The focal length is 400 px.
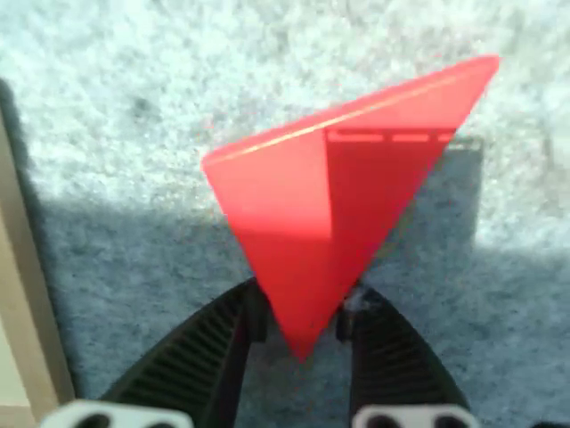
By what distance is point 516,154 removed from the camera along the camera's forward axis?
0.097 metres

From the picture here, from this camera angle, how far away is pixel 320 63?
89mm

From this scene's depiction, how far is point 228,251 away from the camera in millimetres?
111

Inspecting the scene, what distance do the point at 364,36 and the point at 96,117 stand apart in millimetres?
64

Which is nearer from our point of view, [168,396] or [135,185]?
[168,396]

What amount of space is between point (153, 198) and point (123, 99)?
25 mm

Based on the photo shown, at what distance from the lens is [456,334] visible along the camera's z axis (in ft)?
0.405

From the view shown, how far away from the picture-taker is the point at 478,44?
0.086m

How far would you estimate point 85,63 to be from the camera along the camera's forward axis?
9.0cm

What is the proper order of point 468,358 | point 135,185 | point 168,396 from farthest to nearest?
1. point 468,358
2. point 135,185
3. point 168,396

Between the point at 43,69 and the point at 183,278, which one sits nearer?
the point at 43,69

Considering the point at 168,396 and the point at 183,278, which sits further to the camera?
the point at 183,278

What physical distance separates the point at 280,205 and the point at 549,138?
6.6 centimetres

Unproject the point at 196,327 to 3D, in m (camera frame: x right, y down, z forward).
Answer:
(-0.024, 0.027, 0.096)

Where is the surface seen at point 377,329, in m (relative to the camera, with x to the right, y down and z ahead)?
(0.020, 0.028, 0.099)

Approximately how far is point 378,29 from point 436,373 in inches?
2.90

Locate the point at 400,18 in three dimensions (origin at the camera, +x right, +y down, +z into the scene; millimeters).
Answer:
(22, -41, 85)

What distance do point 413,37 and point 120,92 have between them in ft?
0.218

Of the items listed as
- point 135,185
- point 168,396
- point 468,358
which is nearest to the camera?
point 168,396

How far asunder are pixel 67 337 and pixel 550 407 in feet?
0.533

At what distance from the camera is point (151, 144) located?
98 mm

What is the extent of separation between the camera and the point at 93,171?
101mm

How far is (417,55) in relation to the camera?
0.088m
